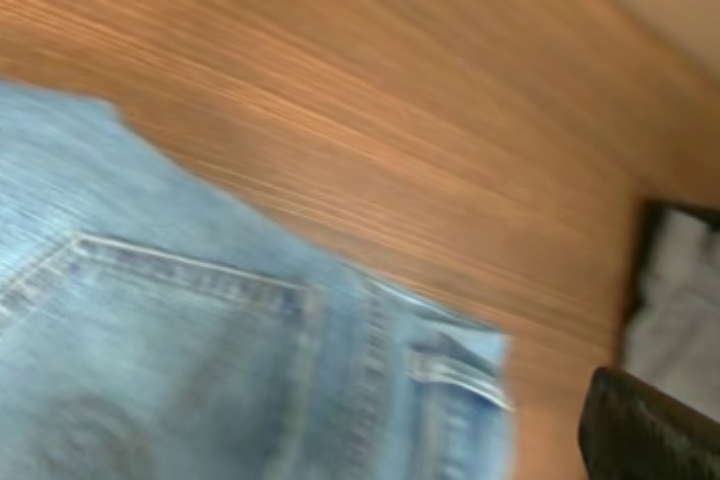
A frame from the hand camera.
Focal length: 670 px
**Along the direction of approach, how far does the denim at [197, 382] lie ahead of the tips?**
15.0 cm

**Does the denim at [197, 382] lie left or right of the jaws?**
left

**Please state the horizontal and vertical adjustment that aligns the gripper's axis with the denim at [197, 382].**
left 3.0 cm / down 14.2 cm

